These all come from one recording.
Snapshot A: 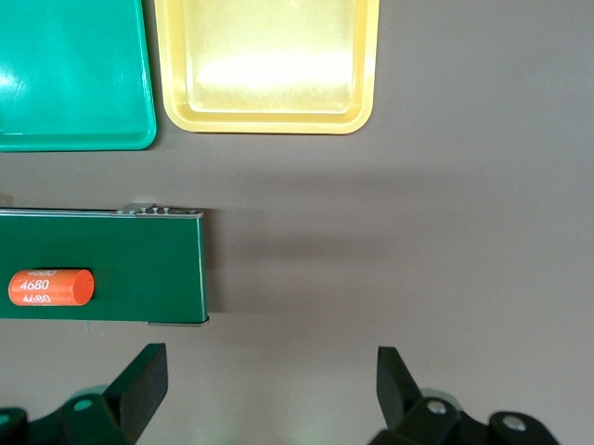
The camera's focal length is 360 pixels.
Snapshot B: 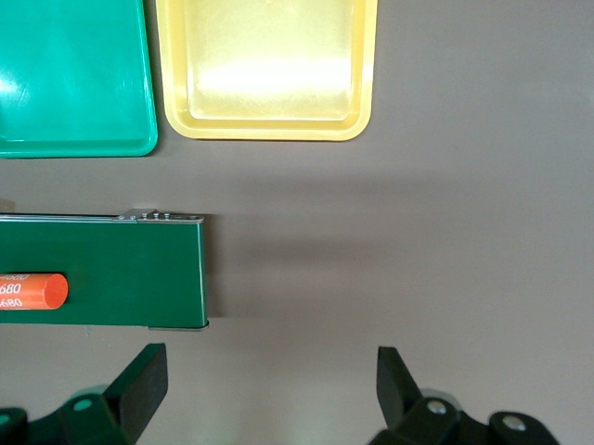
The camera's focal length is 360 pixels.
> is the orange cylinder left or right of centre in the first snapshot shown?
left
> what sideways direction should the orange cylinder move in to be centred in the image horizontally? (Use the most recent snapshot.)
right
